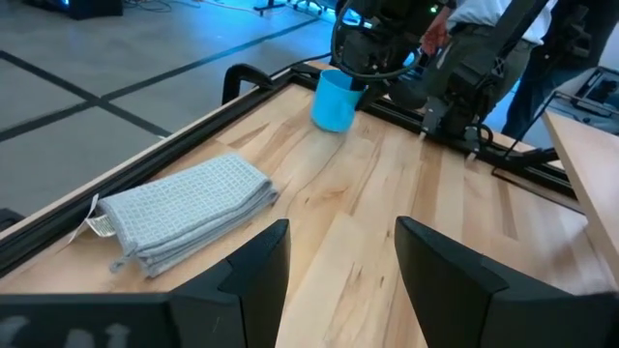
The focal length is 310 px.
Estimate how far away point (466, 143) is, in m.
0.642
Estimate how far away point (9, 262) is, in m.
0.271
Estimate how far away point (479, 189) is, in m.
0.559
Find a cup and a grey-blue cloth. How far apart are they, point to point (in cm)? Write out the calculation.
Cup: at (336, 100), depth ~ 52.7 cm
Grey-blue cloth: at (172, 214), depth ~ 33.4 cm
Offset in the image plane ~ 25.4 cm
Depth offset = 52.7 - 33.4 = 19.3 cm
Straight-line distance = sqrt(offset in the image plane**2 + depth offset**2) = sqrt(25.4**2 + 19.3**2) = 31.9 cm
